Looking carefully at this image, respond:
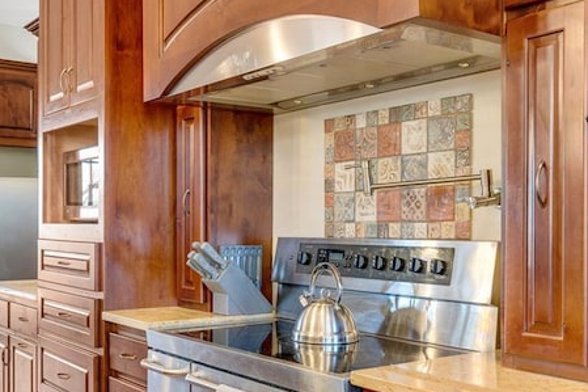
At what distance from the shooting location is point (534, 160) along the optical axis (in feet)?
5.12

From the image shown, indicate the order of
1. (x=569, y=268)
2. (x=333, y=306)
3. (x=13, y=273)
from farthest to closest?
(x=13, y=273) → (x=333, y=306) → (x=569, y=268)

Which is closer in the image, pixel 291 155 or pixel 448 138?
pixel 448 138

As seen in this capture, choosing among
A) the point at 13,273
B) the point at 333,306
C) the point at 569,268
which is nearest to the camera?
the point at 569,268

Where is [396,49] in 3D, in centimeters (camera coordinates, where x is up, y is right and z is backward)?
(37, 26, -183)

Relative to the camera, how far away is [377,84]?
7.37 ft

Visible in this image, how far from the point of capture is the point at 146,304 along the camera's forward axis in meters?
2.65

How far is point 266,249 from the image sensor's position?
2743 mm

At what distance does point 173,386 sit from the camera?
2089 millimetres

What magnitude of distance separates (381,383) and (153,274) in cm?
143

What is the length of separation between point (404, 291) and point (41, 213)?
6.02 feet

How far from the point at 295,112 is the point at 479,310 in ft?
3.70

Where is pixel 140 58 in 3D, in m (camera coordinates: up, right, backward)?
(0.52, -0.58, -2.67)

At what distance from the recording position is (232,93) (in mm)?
2442

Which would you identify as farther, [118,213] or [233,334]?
[118,213]

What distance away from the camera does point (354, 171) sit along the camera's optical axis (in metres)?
2.41

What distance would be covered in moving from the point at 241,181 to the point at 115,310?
0.68m

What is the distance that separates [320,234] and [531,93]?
1121mm

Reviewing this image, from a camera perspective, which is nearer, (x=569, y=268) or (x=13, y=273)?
(x=569, y=268)

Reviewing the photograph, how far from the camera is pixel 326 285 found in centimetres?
234

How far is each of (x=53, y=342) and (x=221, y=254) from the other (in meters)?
0.89

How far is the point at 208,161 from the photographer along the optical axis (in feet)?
8.61

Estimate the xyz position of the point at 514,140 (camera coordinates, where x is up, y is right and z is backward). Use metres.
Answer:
(0.12, 0.49, -1.60)
